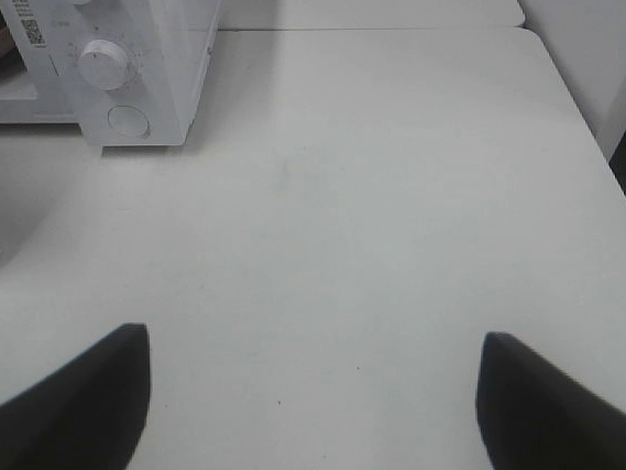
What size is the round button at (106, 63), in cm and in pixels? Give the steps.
Actual size ≈ 4.0 cm
Endpoints: (88, 82), (121, 49)
Size in the image = √((121 - 88)² + (82 - 49)²) = 47 px
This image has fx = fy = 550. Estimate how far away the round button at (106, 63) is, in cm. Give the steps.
Distance from the camera = focal length · actual size / size in the image = 550 · 4.0 / 47 = 46.8 cm
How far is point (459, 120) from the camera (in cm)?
56.6
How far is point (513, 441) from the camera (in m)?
0.11
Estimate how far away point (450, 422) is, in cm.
35.6
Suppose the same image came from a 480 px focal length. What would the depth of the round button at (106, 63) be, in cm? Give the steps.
Distance from the camera = focal length · actual size / size in the image = 480 · 4.0 / 47 = 40.9 cm
